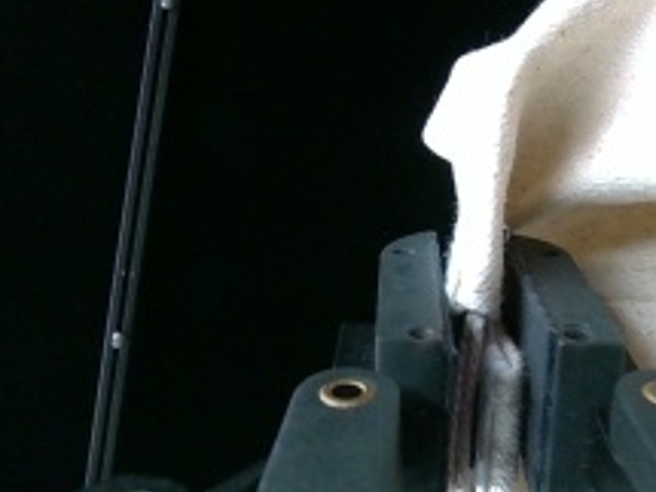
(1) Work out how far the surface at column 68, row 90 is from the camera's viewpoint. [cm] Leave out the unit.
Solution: 104.7
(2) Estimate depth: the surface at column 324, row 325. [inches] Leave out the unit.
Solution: 46.7
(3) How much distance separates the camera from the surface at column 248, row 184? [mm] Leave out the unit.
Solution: 1125
